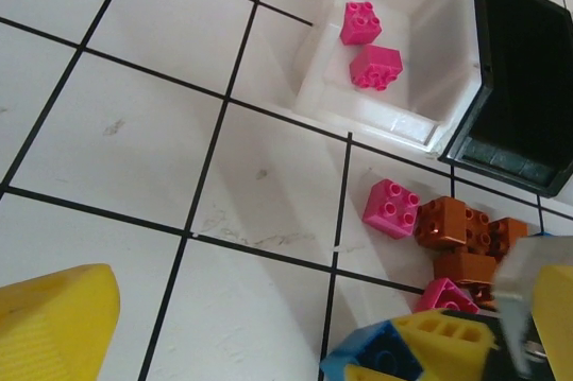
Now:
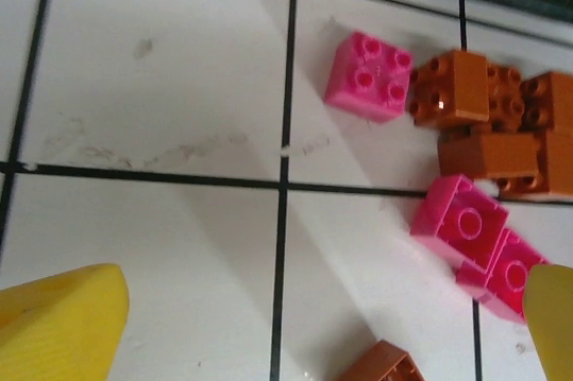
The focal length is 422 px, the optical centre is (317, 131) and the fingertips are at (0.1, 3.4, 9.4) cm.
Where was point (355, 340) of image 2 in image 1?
out of view
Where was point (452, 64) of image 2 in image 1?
[443, 205]
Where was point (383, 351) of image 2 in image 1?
out of view
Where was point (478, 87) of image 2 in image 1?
[460, 222]
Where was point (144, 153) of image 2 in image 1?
[255, 237]
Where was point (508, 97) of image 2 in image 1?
[480, 231]
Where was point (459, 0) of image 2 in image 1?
[450, 166]
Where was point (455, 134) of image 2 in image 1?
[444, 252]
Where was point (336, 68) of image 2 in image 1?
[371, 199]
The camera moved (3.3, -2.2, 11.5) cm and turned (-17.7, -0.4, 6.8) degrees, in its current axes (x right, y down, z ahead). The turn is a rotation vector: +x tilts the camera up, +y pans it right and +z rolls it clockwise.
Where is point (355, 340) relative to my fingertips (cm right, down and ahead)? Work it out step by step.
Same point in image 1: out of view, so can't triangulate
Depth ≈ 17.9 cm
Right of the camera = (x - centre x) · depth / focal length = (355 - 317) · 17.9 / 422 = 1.6 cm
Down from the camera = (y - centre y) · depth / focal length = (340 - 131) · 17.9 / 422 = 8.9 cm
Offset = (right, down, depth) - fingertips = (1.6, 8.9, 17.9) - (0.1, 3.4, 9.4) = (1.5, 5.5, 8.5) cm
Between the fingers? no
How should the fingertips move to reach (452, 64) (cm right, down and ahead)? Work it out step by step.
Same point in image 1: (443, 205)
Lens distortion: small
Corrected for the turn = (443, 205) rotated by (17.7, 0.4, -6.8) degrees = (446, 58)
Shift in x = 446 - 452 = -6 px, too small to triangulate
Depth ≈ 18.8 cm
Right of the camera = (x - centre x) · depth / focal length = (452 - 317) · 18.8 / 422 = 6.0 cm
Down from the camera = (y - centre y) · depth / focal length = (64 - 131) · 18.8 / 422 = -3.0 cm
Offset = (right, down, depth) - fingertips = (6.0, -3.0, 18.8) - (0.1, 3.4, 9.4) = (5.9, -6.4, 9.4) cm
Between the fingers? no
